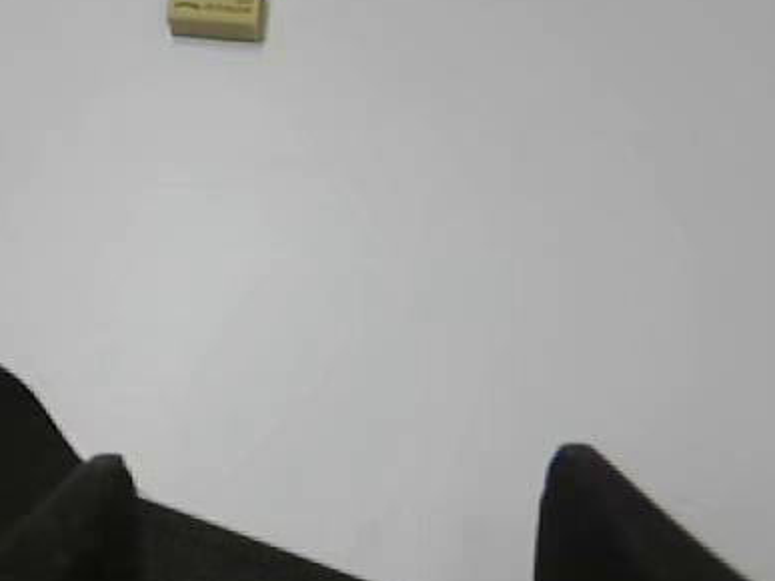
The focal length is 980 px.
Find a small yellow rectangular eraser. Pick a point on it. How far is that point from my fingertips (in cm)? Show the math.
Where the fingertips would meet: at (345, 524), depth: about 12.1 cm
Small yellow rectangular eraser: at (219, 5), depth: about 34.6 cm
Ahead = object depth - fingertip depth = 34.6 - 12.1 = 22.5 cm
Right of the fingertips: about -4.6 cm
Down from the fingertips: about -13.6 cm
Total distance = sqrt(ahead^2 + right^2 + down^2) = sqrt(22.5^2 + (-4.6)^2 + (-13.6)^2) = 26.7 cm
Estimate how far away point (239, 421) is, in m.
0.313
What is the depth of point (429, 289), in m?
0.328
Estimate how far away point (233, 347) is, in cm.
32.0
